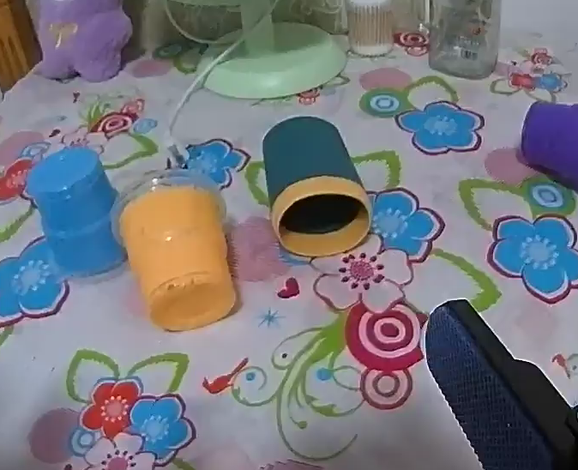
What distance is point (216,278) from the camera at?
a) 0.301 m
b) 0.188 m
a) 0.301 m
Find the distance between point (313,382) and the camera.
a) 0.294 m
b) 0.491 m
a) 0.294 m
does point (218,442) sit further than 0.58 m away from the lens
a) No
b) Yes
a) No
